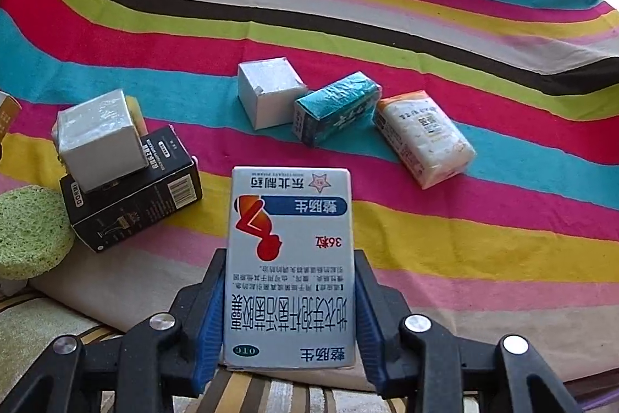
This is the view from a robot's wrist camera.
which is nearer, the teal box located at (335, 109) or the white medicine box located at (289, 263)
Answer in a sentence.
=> Of the white medicine box located at (289, 263) and the teal box located at (335, 109), the one nearer the lens is the white medicine box.
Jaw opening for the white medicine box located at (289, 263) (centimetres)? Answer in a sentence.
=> A gripper closing on the white medicine box located at (289, 263) needs an opening of about 3.8cm.
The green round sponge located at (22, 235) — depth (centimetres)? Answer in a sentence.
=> The distance between the lens and the green round sponge located at (22, 235) is 15.7cm.
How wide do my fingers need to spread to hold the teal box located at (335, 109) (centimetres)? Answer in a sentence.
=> Side to side, the width of the teal box located at (335, 109) is about 3.4cm.
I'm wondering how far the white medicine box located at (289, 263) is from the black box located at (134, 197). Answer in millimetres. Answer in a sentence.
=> The black box located at (134, 197) and the white medicine box located at (289, 263) are 121mm apart.
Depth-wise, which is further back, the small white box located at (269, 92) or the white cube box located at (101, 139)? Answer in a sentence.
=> Measured from the camera, the farther of the small white box located at (269, 92) and the white cube box located at (101, 139) is the small white box.
